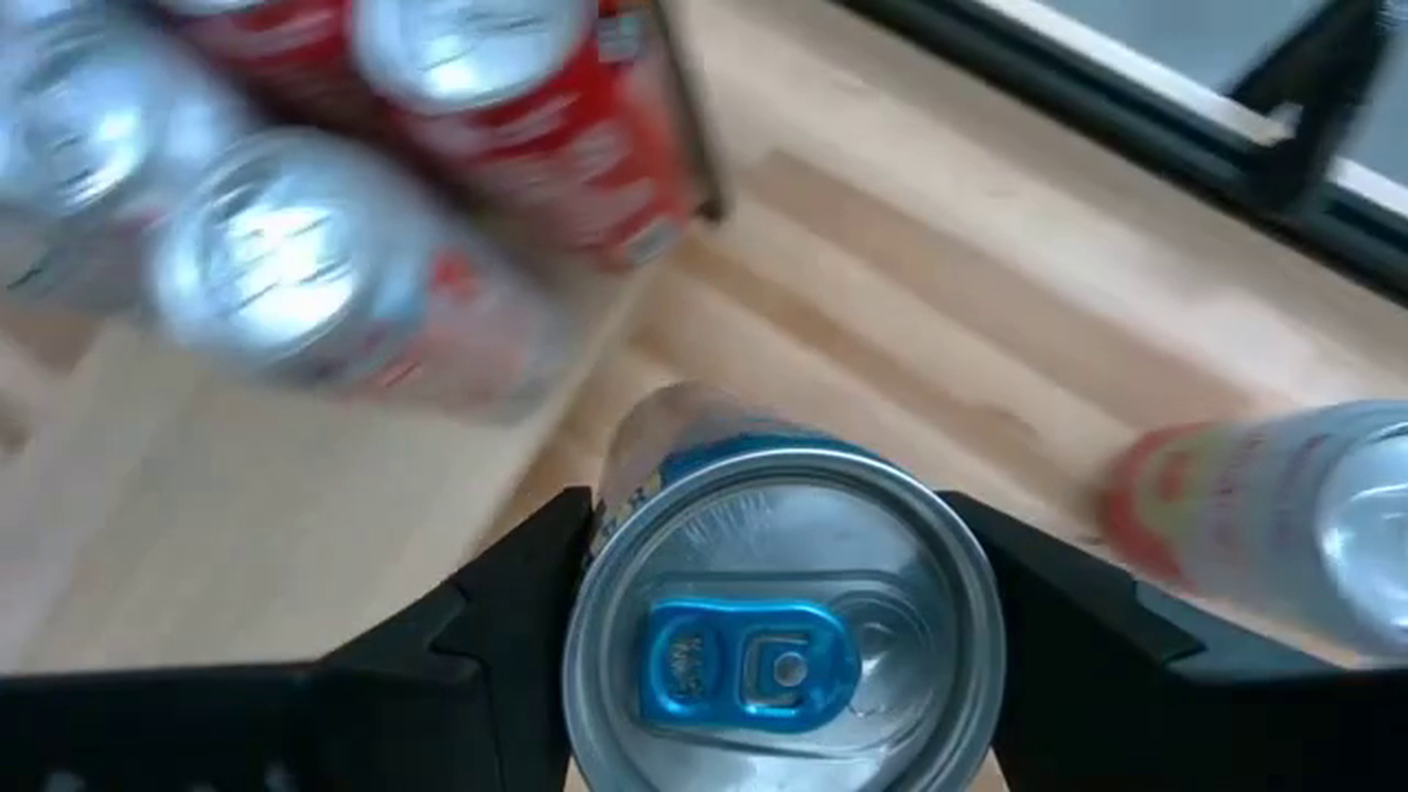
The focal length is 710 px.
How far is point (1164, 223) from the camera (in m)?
0.297
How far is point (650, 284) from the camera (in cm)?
32.5
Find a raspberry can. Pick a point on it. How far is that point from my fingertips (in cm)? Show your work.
Where the fingertips would meet: at (787, 516), depth ~ 10.9 cm
Raspberry can: at (348, 298), depth ~ 16.1 cm
Forward = object depth - fingertip depth = 16.1 - 10.9 = 5.2 cm
Right of the fingertips ~ -9.4 cm
Down from the fingertips ~ -4.1 cm
Total distance = sqrt(forward**2 + right**2 + down**2) = sqrt(5.2**2 + (-9.4)**2 + (-4.1)**2) = 11.5 cm
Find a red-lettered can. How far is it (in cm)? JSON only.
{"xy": [524, 84], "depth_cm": 16.0}
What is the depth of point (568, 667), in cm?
7.8
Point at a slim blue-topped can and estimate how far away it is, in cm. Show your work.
Location: (784, 658)
Edges: (584, 587), (993, 587)
Span in the image = 993 - 584 = 409 px
True span ~ 4.7 cm
Depth = focal length * true span / span in the image = 710 * 4.7 / 409 = 8.2 cm
